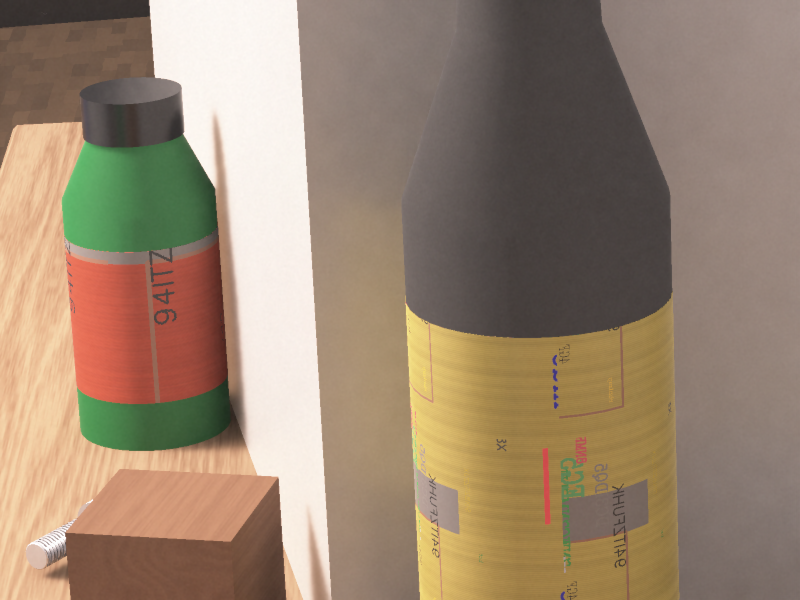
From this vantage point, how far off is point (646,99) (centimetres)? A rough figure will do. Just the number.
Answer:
79
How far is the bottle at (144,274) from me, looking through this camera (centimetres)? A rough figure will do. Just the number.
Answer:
97
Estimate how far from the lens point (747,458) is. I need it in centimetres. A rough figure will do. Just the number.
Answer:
82
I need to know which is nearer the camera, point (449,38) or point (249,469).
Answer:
point (449,38)
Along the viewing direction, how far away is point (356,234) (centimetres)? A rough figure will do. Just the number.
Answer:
79
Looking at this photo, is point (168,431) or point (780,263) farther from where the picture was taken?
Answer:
point (168,431)
